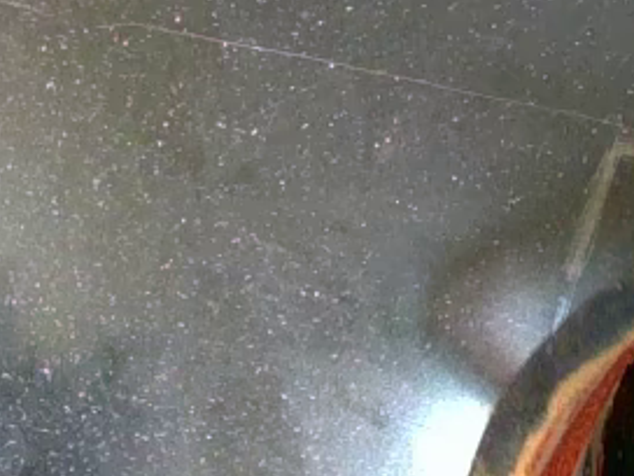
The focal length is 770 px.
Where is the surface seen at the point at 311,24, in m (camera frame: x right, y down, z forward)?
(-0.001, -0.044, 0.160)

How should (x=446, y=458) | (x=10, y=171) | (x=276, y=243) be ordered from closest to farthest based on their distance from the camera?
(x=446, y=458) < (x=276, y=243) < (x=10, y=171)

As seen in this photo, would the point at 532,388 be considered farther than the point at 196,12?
No

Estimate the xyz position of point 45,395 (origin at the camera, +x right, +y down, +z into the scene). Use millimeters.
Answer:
(-72, 43, 213)

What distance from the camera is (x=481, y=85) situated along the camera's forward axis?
13.9 centimetres

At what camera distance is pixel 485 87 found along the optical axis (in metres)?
0.138

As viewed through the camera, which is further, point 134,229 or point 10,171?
point 10,171

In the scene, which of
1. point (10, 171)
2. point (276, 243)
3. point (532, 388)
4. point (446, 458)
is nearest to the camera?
point (532, 388)

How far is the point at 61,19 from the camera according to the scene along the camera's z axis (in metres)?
0.203

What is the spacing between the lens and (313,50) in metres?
0.159

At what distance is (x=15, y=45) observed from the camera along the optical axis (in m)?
0.214

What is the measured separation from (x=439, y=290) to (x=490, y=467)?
6.4 centimetres

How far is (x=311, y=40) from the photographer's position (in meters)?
0.160

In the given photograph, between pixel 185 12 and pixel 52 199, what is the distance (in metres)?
0.064

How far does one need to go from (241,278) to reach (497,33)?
0.076 m

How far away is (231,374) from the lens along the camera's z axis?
0.575 feet

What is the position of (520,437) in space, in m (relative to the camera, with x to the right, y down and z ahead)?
(0.022, 0.021, 0.079)

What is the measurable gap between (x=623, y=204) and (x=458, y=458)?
5.7 centimetres

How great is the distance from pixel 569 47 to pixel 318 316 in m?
0.073

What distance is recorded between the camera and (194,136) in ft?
0.587

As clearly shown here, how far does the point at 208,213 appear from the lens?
17.8cm

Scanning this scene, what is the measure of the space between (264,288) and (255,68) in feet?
0.155
